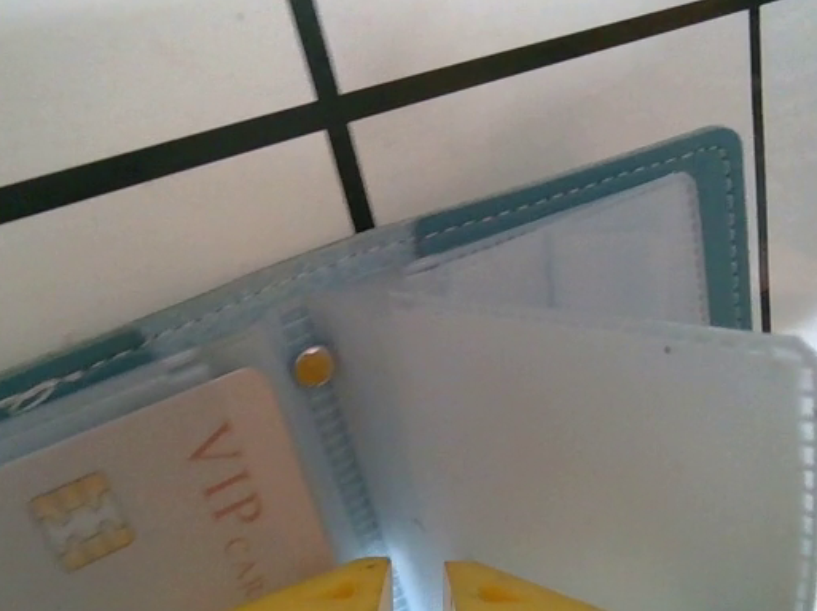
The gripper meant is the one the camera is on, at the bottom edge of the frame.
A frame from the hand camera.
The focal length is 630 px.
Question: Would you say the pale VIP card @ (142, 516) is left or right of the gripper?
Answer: To grasp the pale VIP card @ (142, 516), the jaws have to slide left.

